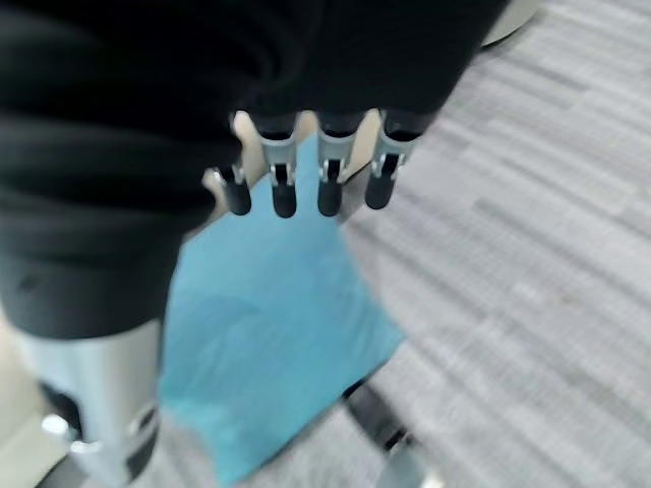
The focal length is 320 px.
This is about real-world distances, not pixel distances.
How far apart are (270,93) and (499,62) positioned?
0.91 meters

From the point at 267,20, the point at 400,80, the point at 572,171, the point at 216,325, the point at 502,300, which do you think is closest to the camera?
the point at 267,20

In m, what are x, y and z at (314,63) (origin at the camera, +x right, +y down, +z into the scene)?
(0.001, -0.043, 0.071)

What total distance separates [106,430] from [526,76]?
0.95 metres

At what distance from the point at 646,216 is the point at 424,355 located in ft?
1.49

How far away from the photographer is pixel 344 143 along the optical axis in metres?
0.14

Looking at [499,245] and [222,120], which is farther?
[499,245]

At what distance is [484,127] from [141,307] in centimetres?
79.1

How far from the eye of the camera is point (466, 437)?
1.495 feet

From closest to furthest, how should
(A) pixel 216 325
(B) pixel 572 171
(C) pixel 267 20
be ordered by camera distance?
1. (C) pixel 267 20
2. (A) pixel 216 325
3. (B) pixel 572 171

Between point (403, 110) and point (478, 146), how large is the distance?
68.5 centimetres

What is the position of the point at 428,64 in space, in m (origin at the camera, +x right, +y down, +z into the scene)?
(0.027, -0.044, 0.073)

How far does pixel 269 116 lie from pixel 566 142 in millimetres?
766

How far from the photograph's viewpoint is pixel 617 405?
440mm

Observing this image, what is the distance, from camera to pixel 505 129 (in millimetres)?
669

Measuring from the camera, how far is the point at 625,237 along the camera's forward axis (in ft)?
1.75

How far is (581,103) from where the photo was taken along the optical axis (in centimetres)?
66.5

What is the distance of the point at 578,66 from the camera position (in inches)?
27.90

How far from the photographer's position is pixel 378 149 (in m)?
0.13

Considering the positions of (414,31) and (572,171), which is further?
(572,171)

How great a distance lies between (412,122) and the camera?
3.86 inches

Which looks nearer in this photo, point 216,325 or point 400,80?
point 400,80

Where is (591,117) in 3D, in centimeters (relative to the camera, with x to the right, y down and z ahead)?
(57.0, -28.8, 64.7)
